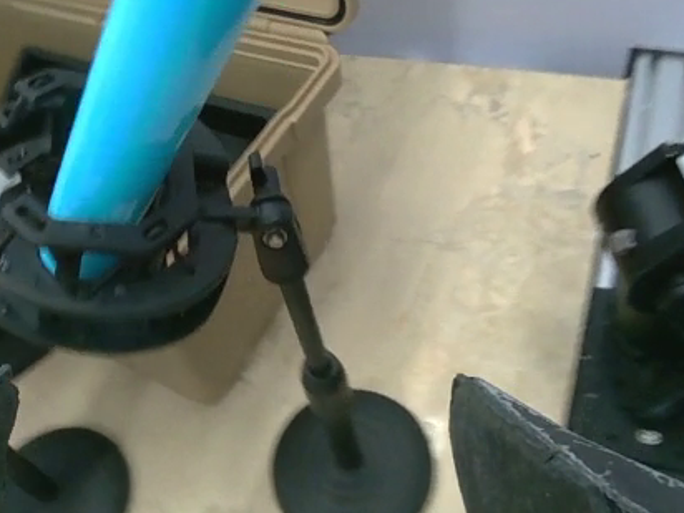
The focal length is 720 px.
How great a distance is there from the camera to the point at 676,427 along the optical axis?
1.525ft

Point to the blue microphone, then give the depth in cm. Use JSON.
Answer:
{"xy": [173, 35], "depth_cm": 17.4}

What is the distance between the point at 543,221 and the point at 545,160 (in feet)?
0.225

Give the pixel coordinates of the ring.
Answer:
[107, 269]

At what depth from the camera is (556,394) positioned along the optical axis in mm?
503

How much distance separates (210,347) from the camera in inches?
18.73

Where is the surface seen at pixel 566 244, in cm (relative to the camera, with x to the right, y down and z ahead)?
(17.4, -0.9, 57.8)

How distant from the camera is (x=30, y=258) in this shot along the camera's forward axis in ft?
0.710

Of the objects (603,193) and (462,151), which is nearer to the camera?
(603,193)

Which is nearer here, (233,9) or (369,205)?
(233,9)

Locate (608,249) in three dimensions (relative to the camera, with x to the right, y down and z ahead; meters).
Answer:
(0.153, -0.004, 0.431)

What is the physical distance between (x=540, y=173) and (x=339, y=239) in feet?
0.589

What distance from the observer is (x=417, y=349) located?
21.08 inches

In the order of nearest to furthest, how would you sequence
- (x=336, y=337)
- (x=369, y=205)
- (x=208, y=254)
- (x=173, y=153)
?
(x=173, y=153), (x=208, y=254), (x=336, y=337), (x=369, y=205)

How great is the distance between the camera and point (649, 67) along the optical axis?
2.231 feet

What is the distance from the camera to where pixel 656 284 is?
406mm

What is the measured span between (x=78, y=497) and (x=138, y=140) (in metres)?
0.361

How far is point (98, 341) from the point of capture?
223 millimetres

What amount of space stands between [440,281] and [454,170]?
120mm
